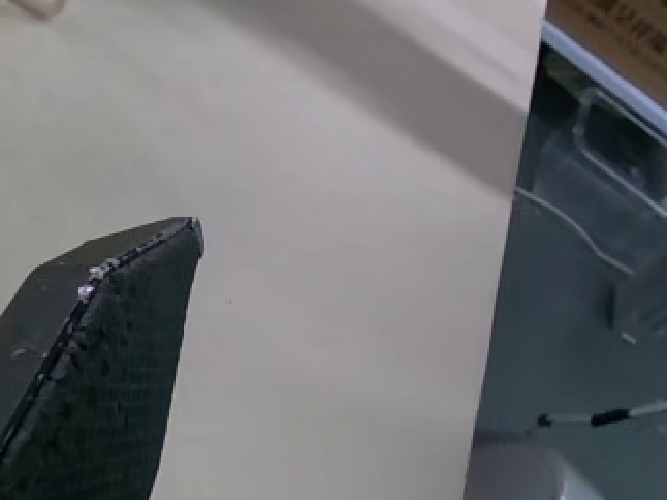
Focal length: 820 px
Seen from the camera, of point (517,7) and point (265,91) the further one is point (517,7).
Seen from the camera, of point (252,145) and point (147,408) the further one is point (252,145).
Seen from the camera, of point (50,439) and point (250,19) the further one is point (250,19).
Looking through the camera, point (114,325) is about 3.1 in away.
Point (114,325) and point (250,19) sit about 10.4 in from each other.
